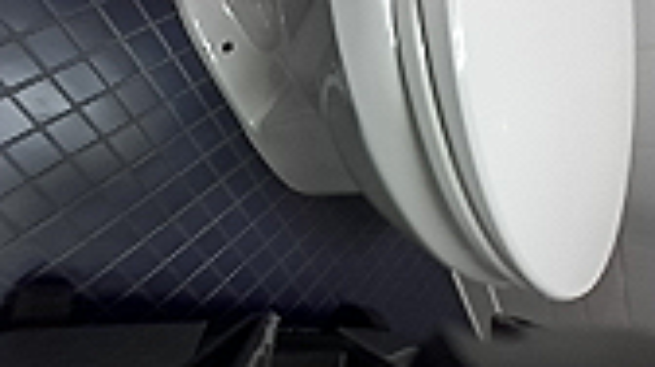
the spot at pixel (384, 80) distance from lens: 26.6 centimeters
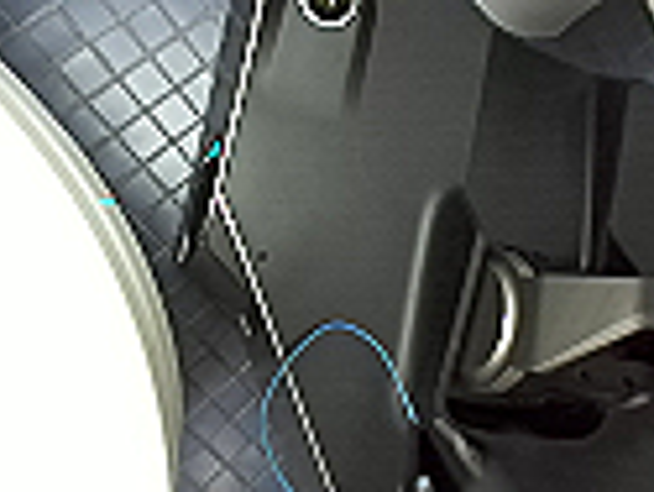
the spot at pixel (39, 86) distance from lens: 60.9 centimeters
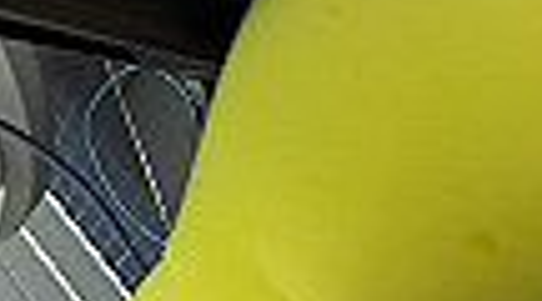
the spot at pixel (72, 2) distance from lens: 10.4 centimeters
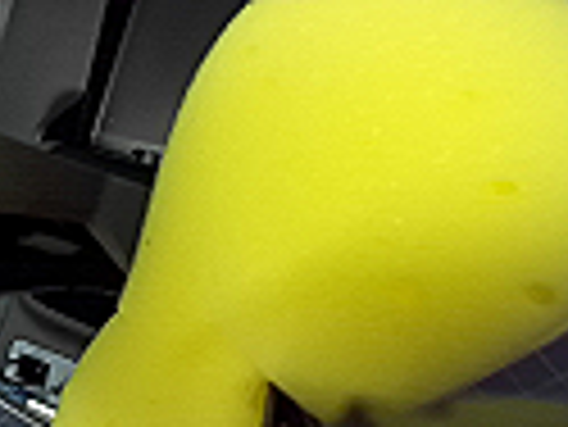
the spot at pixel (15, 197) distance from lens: 15.6 centimeters
